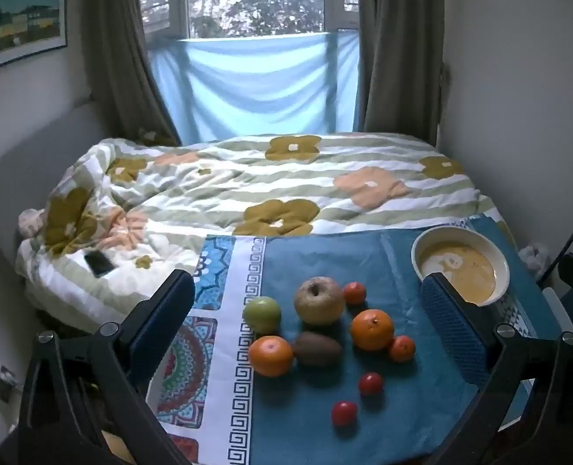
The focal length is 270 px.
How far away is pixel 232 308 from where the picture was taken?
1.377 ft

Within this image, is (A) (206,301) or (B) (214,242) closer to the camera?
(A) (206,301)

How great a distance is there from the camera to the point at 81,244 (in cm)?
78.1

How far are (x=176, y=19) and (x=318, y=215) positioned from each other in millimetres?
1474

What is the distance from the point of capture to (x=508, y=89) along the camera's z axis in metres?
0.725

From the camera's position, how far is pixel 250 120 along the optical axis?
62.82 inches

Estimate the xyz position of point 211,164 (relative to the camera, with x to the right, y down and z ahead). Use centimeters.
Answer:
(-35.2, -30.8, 118.5)

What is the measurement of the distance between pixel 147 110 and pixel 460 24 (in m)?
1.942

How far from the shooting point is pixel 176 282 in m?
0.099

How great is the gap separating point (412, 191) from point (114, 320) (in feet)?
3.653

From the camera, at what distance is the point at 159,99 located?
4.612 feet

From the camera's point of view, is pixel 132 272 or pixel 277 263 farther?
pixel 132 272

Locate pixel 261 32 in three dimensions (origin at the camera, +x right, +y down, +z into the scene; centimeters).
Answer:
(-17.6, -117.7, 126.5)

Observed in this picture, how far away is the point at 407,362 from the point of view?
31.9 cm

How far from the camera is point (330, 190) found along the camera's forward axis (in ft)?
3.210

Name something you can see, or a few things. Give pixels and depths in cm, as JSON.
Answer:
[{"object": "green fruit", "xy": [262, 314], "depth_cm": 36.0}, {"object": "kiwi", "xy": [317, 348], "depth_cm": 32.6}, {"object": "brownish apple", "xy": [320, 300], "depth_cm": 35.4}]

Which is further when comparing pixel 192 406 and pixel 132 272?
pixel 132 272

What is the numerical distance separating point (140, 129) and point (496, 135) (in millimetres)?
2071
